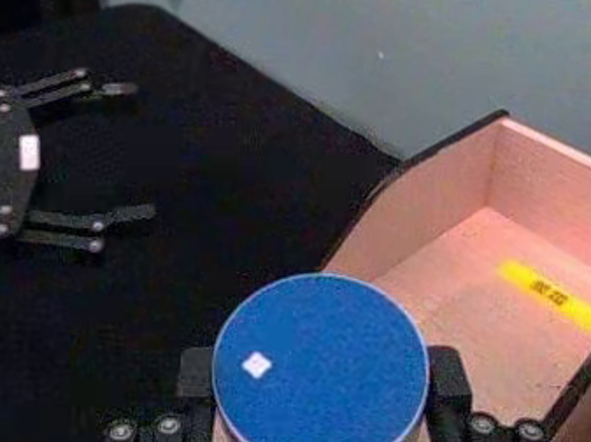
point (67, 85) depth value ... 14.0 in.
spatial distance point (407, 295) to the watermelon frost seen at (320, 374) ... 6.9 in.
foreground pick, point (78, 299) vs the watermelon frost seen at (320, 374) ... The watermelon frost seen at (320, 374).
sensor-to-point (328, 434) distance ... 5.7 in.
